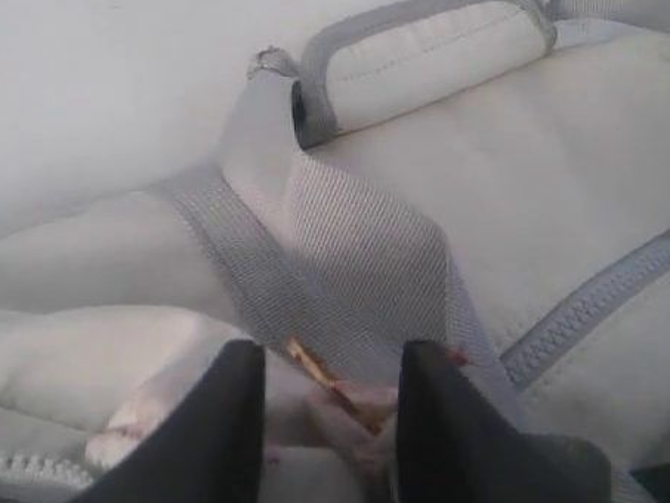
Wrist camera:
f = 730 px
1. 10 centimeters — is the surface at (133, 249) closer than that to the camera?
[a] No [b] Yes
a
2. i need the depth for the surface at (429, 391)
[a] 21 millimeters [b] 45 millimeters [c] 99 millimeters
c
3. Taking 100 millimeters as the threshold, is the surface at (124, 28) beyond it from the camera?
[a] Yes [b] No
a
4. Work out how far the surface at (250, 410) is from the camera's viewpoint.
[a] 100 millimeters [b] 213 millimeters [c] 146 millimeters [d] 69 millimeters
a
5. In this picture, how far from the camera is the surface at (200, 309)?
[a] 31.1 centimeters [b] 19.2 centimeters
b
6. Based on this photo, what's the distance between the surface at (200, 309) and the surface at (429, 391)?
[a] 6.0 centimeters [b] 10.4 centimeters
b
